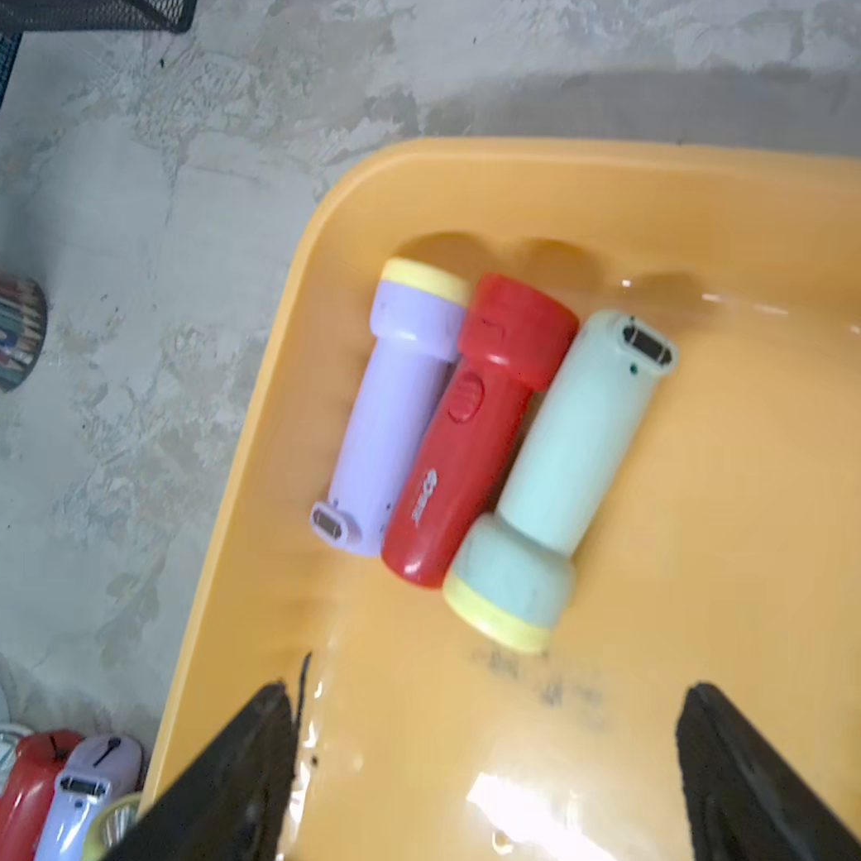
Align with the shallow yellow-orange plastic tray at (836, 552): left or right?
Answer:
right
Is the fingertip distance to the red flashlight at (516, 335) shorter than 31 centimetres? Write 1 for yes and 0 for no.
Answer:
1
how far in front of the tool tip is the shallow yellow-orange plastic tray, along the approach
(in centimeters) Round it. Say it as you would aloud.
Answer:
ten centimetres
